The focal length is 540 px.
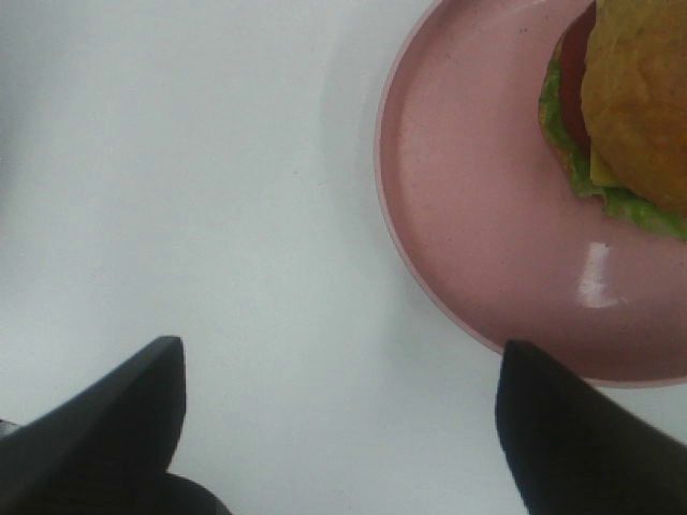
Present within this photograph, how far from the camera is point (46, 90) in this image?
0.313 m

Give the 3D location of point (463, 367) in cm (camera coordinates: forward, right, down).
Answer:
(26.7, 5.9, 6.5)

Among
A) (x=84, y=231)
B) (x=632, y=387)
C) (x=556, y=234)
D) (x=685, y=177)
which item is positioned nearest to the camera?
(x=685, y=177)

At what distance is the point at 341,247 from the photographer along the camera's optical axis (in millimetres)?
281

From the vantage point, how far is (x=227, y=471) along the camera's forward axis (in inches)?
11.03

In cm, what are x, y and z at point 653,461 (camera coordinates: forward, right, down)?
(7.1, 4.0, 2.9)

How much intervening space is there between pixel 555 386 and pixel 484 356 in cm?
17.5

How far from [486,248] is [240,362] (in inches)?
5.52

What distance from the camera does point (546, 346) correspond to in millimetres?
252

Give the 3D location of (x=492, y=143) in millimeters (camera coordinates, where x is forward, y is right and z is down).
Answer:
(269, 74, -47)

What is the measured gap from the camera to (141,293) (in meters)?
0.295

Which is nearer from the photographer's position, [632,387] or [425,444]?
[632,387]

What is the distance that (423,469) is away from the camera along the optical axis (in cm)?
26.6

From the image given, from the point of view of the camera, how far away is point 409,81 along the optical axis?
26.5 centimetres

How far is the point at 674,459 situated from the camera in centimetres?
7.1

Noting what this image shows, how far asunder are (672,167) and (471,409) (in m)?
0.143

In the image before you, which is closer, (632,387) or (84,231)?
(632,387)

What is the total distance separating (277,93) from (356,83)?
0.044m

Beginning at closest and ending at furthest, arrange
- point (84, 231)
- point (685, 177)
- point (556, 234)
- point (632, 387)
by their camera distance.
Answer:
point (685, 177), point (632, 387), point (556, 234), point (84, 231)

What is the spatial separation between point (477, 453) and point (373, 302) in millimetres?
88

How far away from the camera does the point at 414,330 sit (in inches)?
10.71

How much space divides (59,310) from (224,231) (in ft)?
0.341

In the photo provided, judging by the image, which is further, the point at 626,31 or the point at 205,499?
the point at 205,499
